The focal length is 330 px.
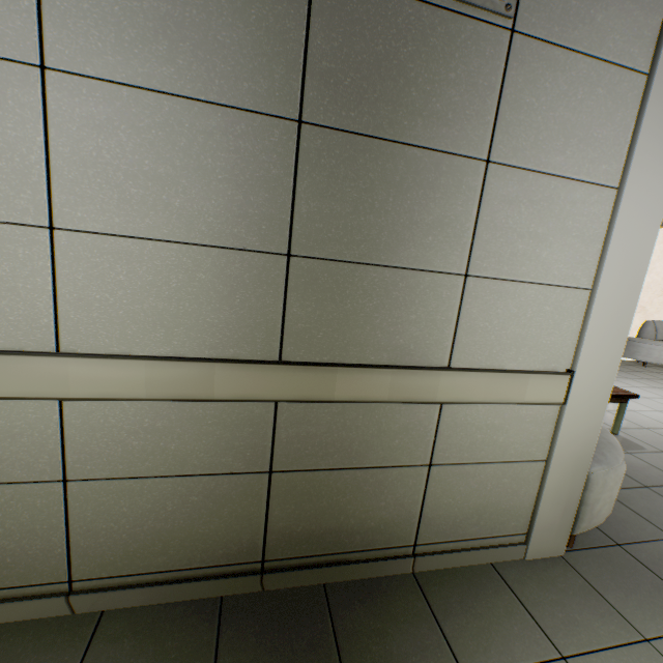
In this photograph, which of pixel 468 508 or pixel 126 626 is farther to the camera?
pixel 468 508

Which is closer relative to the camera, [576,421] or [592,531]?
[576,421]

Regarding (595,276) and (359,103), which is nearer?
(359,103)

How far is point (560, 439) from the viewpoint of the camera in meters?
1.84

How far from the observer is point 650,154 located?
1.56 m

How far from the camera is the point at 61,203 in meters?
1.13

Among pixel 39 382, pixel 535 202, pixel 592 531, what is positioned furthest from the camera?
pixel 592 531

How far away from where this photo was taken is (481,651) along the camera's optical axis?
1475 mm

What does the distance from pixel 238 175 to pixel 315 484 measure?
4.55 feet

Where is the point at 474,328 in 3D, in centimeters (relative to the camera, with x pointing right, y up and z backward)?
(69, 1, -160)

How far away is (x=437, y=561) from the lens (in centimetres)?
185

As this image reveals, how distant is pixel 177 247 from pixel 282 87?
0.69 meters

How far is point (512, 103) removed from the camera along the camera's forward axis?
4.58 feet

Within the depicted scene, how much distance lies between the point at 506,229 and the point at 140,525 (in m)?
2.10

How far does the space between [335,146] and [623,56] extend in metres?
1.37

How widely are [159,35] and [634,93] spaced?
6.54 ft

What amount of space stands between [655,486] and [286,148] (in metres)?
4.03

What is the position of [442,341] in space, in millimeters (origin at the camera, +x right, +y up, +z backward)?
(529, -47, -1573)

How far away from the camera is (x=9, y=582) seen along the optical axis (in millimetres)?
1373

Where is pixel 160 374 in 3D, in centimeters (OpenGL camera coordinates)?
(-66, -16, -127)

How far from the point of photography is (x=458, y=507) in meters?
1.82

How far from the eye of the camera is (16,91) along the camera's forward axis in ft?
3.41

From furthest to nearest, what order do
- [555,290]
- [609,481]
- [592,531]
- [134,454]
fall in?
[592,531] > [609,481] > [555,290] > [134,454]
